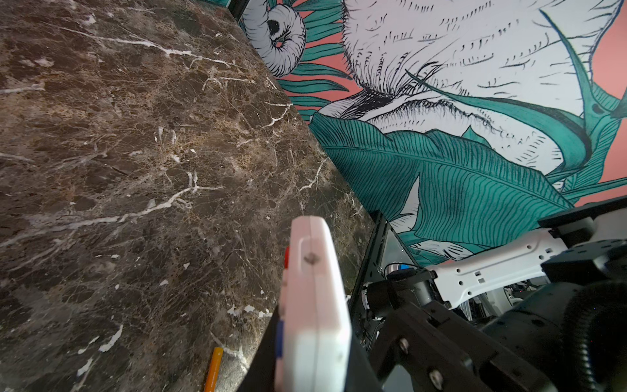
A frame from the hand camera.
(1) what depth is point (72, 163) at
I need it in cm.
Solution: In this image, the depth of point (72, 163) is roughly 23.8 cm.
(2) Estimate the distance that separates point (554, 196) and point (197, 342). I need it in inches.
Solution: Measured in 3D, the distance from point (554, 196) to point (197, 342) is 30.4 in.
